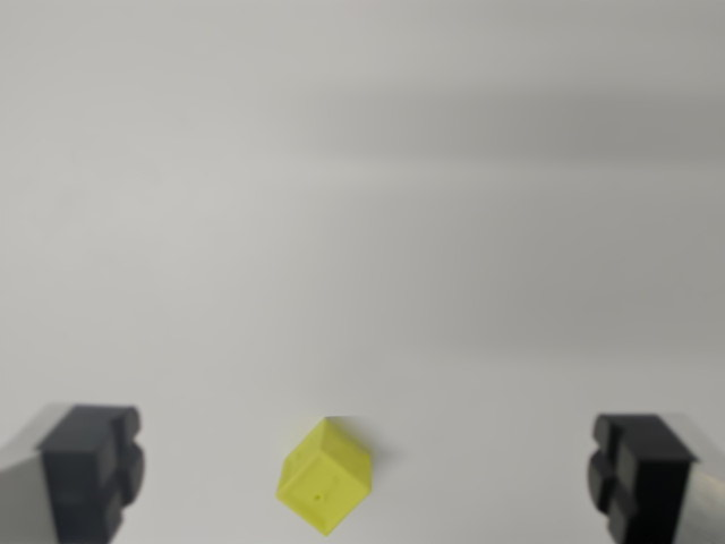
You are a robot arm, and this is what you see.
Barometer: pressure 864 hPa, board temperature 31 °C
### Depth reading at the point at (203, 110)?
0.438 m

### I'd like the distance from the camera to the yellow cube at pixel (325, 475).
0.451 m

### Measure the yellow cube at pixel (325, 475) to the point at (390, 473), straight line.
0.083 m

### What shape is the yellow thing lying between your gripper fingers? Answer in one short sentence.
It is shaped like a cube.

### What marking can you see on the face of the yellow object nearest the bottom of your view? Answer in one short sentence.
It has a small round, dot-like mark on it.

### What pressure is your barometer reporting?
864 hPa

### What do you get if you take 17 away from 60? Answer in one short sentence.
Taking 17 away from 60 leaves 43.

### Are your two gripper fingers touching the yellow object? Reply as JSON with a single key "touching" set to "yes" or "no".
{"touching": "no"}

